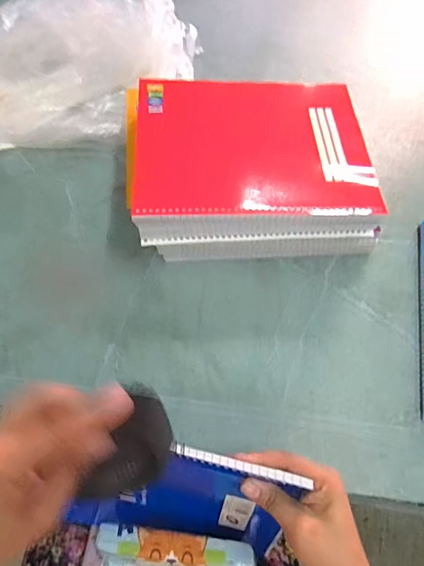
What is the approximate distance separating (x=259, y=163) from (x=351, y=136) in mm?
108

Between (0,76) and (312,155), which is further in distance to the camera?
(0,76)

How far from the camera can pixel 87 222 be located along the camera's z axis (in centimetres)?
48.3

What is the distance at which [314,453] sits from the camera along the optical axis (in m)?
0.373

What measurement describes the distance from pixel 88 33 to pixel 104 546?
27.00 inches

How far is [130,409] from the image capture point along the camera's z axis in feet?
0.765

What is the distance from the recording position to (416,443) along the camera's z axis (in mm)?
386

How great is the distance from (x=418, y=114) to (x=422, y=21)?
0.322m

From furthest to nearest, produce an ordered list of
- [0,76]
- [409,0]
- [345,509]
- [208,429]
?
[409,0] > [0,76] > [208,429] > [345,509]

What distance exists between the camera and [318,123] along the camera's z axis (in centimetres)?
45.4

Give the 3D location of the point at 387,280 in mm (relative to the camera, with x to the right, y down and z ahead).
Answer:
(204, -2, 473)

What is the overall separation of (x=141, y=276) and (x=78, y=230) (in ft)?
0.349

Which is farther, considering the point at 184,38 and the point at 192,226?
the point at 184,38

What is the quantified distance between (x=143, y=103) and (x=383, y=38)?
566 mm

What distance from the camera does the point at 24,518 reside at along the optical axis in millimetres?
208

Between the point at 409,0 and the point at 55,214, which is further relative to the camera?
the point at 409,0

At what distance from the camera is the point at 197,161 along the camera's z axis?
42.7cm

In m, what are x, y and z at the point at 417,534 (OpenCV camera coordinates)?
(0.545, 0.672, 1.080)

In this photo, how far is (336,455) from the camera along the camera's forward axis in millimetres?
375

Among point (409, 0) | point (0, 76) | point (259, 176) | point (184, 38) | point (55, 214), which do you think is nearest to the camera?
point (259, 176)

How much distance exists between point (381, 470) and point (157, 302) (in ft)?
0.895

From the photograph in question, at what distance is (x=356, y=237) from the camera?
438mm

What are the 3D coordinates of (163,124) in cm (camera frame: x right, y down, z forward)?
(-5.6, -17.8, 43.8)
